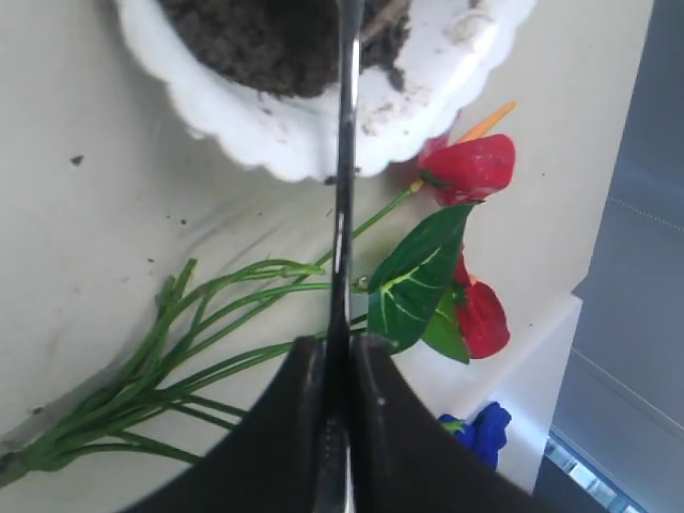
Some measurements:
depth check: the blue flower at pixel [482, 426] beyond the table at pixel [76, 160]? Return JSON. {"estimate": true}
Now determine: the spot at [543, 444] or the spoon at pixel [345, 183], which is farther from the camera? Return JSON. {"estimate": "spot at [543, 444]"}
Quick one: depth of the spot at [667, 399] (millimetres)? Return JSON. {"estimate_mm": 1248}
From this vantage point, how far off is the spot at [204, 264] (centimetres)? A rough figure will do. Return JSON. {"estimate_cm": 23}
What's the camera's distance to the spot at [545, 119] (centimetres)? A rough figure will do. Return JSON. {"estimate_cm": 38}
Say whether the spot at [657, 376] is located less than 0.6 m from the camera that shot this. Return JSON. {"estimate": false}
